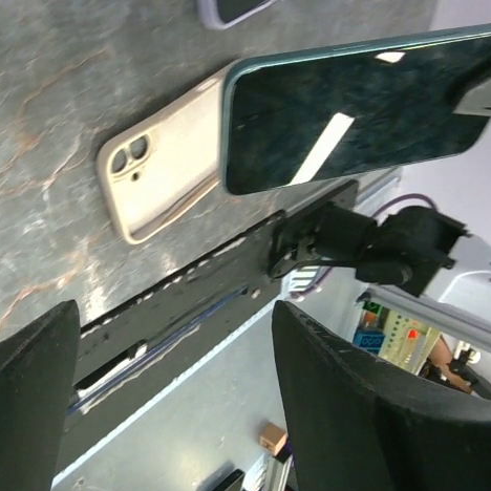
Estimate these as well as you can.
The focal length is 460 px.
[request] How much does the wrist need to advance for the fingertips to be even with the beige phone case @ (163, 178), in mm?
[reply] 154
